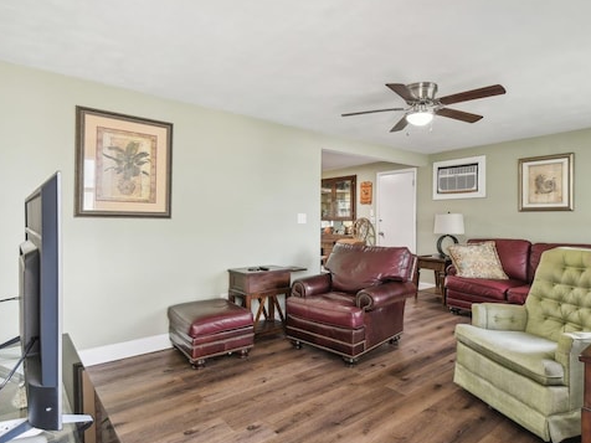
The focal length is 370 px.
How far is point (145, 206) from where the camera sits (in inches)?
135

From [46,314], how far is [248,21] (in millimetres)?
1911

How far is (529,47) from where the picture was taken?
2292 mm

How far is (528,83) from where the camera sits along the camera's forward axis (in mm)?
2886

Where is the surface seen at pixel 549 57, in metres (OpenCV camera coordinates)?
(1.75, -1.13, 2.42)

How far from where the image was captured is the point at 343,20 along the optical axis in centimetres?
208

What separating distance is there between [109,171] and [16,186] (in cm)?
63

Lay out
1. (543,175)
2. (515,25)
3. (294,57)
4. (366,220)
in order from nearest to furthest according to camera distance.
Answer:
(515,25)
(294,57)
(543,175)
(366,220)

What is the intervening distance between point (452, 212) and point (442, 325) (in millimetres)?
2309

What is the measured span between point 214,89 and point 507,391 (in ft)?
10.3

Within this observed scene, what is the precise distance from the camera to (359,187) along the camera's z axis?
24.4 ft

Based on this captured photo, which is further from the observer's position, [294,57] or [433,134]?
[433,134]

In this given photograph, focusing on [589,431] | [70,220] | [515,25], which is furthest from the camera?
[70,220]

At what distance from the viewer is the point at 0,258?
2.85m

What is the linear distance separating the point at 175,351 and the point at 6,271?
144 cm

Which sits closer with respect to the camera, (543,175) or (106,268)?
(106,268)

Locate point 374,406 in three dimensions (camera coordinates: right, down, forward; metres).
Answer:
(0.52, 1.21, 2.39)

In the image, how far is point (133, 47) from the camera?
2.54 m

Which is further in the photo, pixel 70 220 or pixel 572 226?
pixel 572 226

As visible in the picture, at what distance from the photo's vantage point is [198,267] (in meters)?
3.76

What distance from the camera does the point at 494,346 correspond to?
2.20 m

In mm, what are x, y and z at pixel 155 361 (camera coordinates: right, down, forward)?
(-1169, 1186, 3240)

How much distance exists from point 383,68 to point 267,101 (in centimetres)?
124
